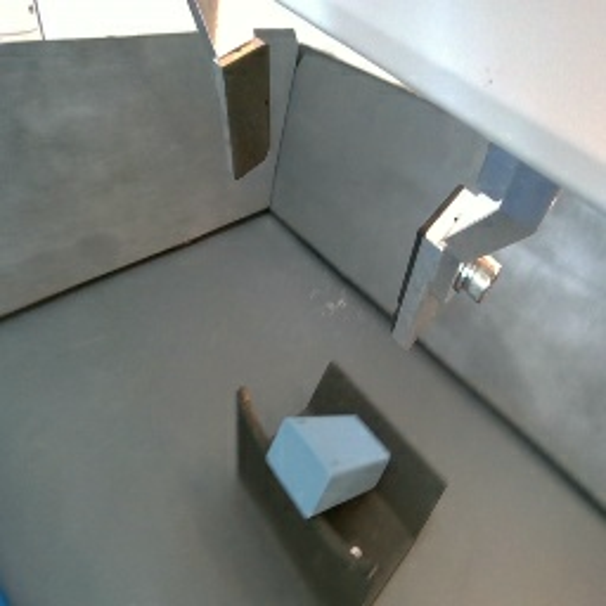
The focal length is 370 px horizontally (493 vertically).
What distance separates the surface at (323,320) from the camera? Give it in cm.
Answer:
42.6 centimeters.
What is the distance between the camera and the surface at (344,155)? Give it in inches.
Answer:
20.2 inches.
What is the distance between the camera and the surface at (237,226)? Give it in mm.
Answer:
533 millimeters.
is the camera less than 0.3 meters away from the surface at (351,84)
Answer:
No.
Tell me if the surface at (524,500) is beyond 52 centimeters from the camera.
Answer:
No.
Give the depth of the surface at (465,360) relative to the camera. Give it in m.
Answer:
0.382 meters.
